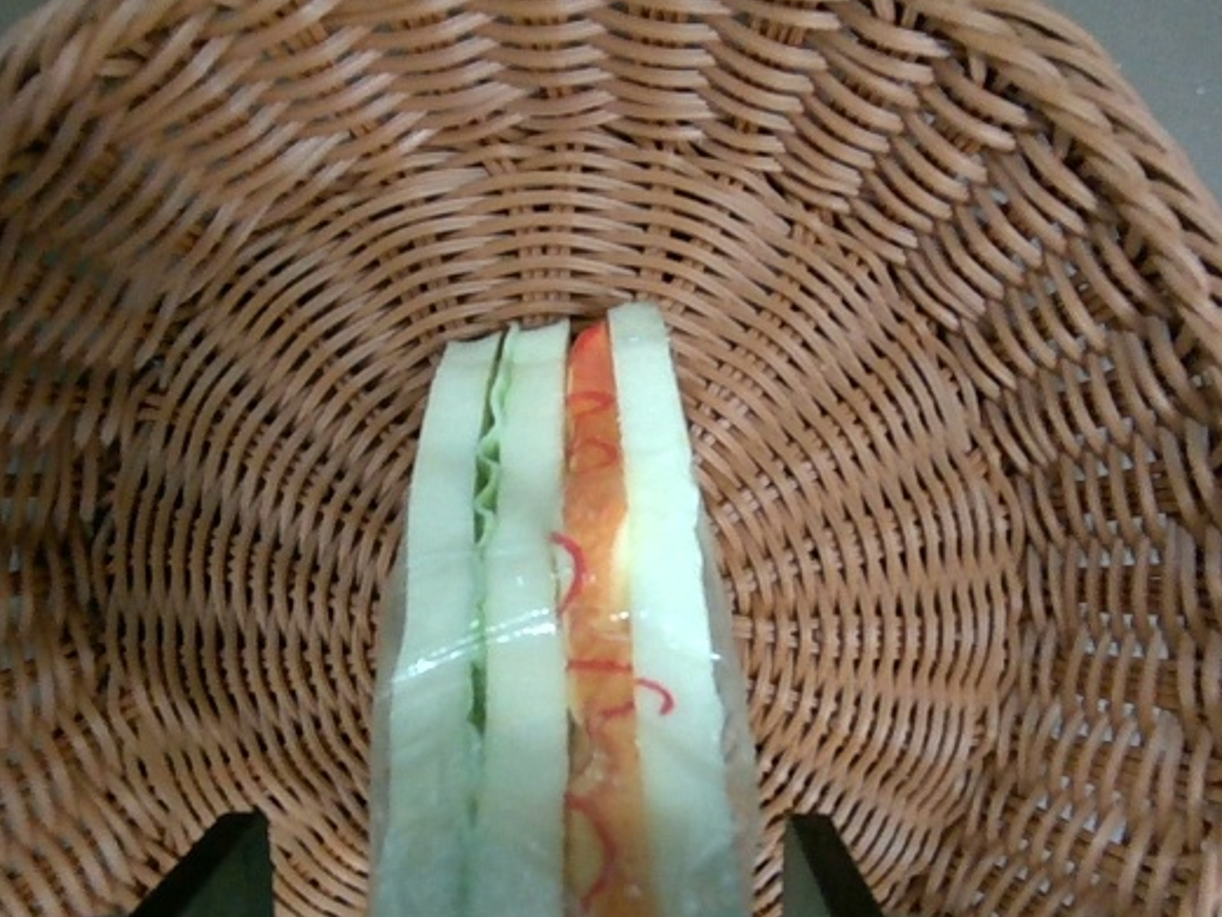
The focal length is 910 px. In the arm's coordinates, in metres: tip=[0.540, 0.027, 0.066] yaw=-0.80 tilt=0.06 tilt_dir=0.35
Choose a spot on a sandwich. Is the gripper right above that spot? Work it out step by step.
Sandwich: pixel (561, 739)
Spot straight below the gripper: (534, 831)
Error right in the image ≈ 0.005 m
Error up in the image ≈ 0.027 m
Image right, in the arm's axes = (cos(yaw), sin(yaw)) = (cos(-0.80), sin(-0.80)) = (0.697, -0.717)
Image up, in the arm's axes = (-sin(yaw), cos(yaw)) = (0.717, 0.697)
Move = error right · image right + error up · image up = 0.005 · (0.697, -0.717) + 0.027 · (0.717, 0.697) = (0.023, 0.015) m
Target = tip + move = (0.540, 0.027) + (0.023, 0.015) = (0.563, 0.042) m
Distance to move = √(0.023² + 0.015²) = 0.027 m
Lined up (within 0.02 m)? 0.027 ≥ 0.02, so no
